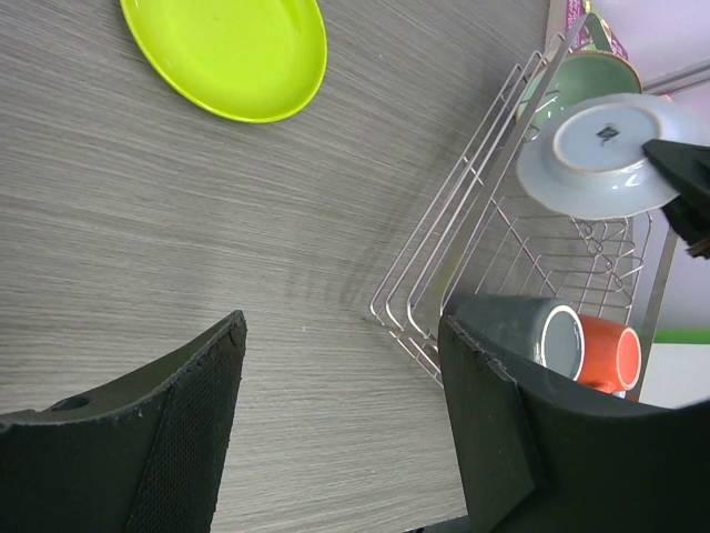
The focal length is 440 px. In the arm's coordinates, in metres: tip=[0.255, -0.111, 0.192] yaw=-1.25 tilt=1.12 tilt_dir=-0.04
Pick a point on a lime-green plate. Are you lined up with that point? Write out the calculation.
Lime-green plate: pixel (247, 60)
Spot straight below the gripper: (189, 323)
Error right in the image ≈ 0.030 m
Error up in the image ≈ 0.195 m
Image right, in the arm's axes = (cos(yaw), sin(yaw)) = (cos(-1.25), sin(-1.25)) = (0.315, -0.949)
Image up, in the arm's axes = (-sin(yaw), cos(yaw)) = (0.949, 0.315)
Move = error right * image right + error up * image up = 0.030 * (0.315, -0.949) + 0.195 * (0.949, 0.315) = (0.195, 0.033) m
New position = tip + move = (0.255, -0.111) + (0.195, 0.033) = (0.450, -0.078) m
Distance to move = sqrt(0.195^2 + 0.033^2) = 0.198 m
Lined up (within 0.02 m)? 0.198 >= 0.02, so no
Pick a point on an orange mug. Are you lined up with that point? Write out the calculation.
Orange mug: pixel (612, 349)
Spot straight below the gripper: (189, 323)
Error right in the image ≈ 0.333 m
Error up in the image ≈ -0.023 m
Image right, in the arm's axes = (cos(yaw), sin(yaw)) = (cos(-1.25), sin(-1.25)) = (0.315, -0.949)
Image up, in the arm's axes = (-sin(yaw), cos(yaw)) = (0.949, 0.315)
Move = error right * image right + error up * image up = 0.333 * (0.315, -0.949) + (-0.023) * (0.949, 0.315) = (0.083, -0.323) m
New position = tip + move = (0.255, -0.111) + (0.083, -0.323) = (0.338, -0.434) m
Distance to move = sqrt(0.083^2 + (-0.323)^2) = 0.333 m
Lined up (within 0.02 m)? 0.333 >= 0.02, so no
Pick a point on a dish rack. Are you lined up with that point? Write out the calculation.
Dish rack: pixel (484, 238)
Spot straight below the gripper: (189, 323)
Error right in the image ≈ 0.316 m
Error up in the image ≈ 0.094 m
Image right, in the arm's axes = (cos(yaw), sin(yaw)) = (cos(-1.25), sin(-1.25)) = (0.315, -0.949)
Image up, in the arm's axes = (-sin(yaw), cos(yaw)) = (0.949, 0.315)
Move = error right * image right + error up * image up = 0.316 * (0.315, -0.949) + 0.094 * (0.949, 0.315) = (0.189, -0.270) m
New position = tip + move = (0.255, -0.111) + (0.189, -0.270) = (0.444, -0.381) m
Distance to move = sqrt(0.189^2 + (-0.270)^2) = 0.330 m
Lined up (within 0.02 m)? 0.330 >= 0.02, so no
